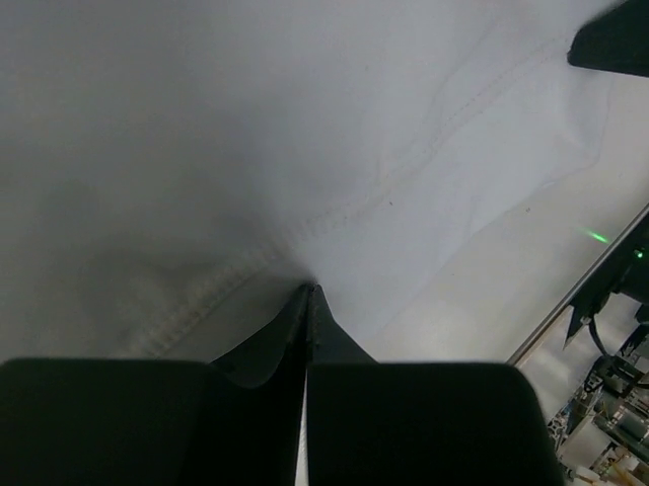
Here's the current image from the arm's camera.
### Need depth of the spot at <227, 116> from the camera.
Roughly 9.9 centimetres

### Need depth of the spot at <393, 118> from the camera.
Roughly 13.4 centimetres

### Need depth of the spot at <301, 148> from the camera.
Roughly 11.7 centimetres

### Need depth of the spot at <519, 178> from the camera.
Roughly 21.1 centimetres

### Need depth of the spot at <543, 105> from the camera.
Roughly 19.0 centimetres

